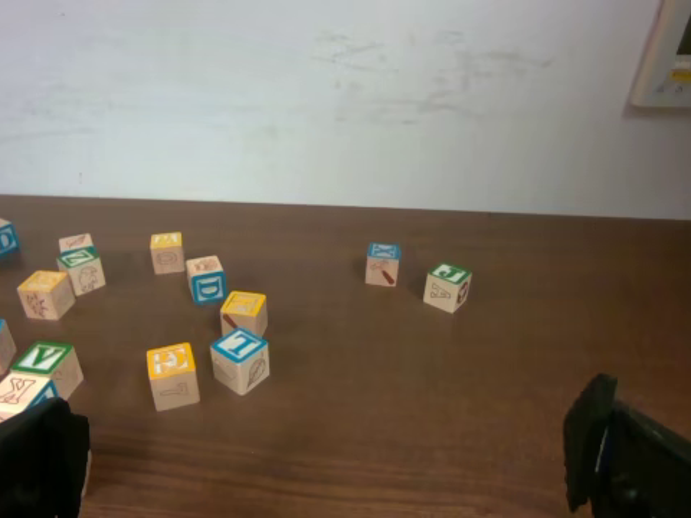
Question: Does the point at column 436, row 69 sit beyond the 30 centimetres mark from the camera?
Answer: yes

Question: Does the point at column 588, row 112 sit beyond the 100 centimetres mark from the camera?
Answer: no

Question: Does the point at column 43, row 331 sit beyond the 20 centimetres mark from the camera?
Answer: yes

